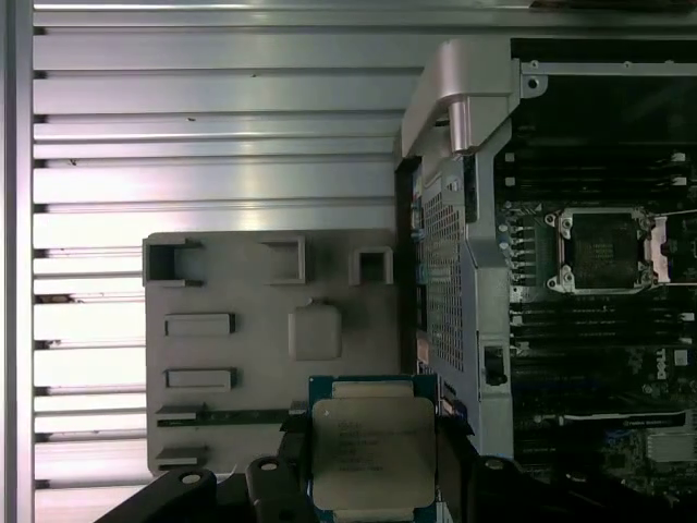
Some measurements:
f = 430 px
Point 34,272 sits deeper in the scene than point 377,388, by 223 mm.
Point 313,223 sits 382 mm from the camera.
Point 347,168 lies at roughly 385 mm from the camera.
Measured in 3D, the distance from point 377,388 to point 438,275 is 158 mm.
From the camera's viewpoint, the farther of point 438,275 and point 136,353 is point 136,353.
